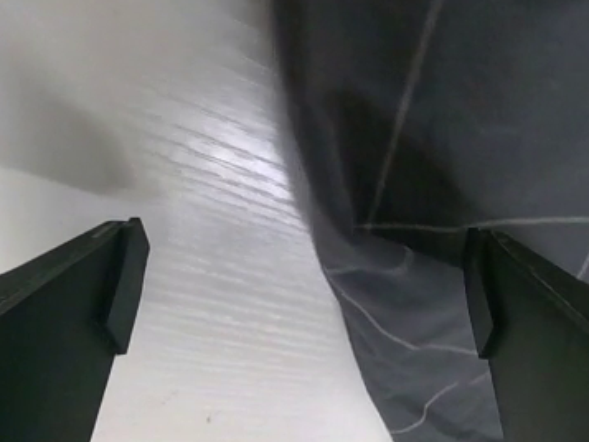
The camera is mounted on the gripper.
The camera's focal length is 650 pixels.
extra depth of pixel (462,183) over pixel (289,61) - 36 mm
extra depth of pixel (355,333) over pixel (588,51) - 49 mm
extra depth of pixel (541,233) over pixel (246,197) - 37 mm
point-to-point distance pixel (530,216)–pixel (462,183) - 33 mm
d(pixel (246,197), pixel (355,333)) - 66 mm
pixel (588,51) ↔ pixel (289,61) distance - 78 mm
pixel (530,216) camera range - 196 mm
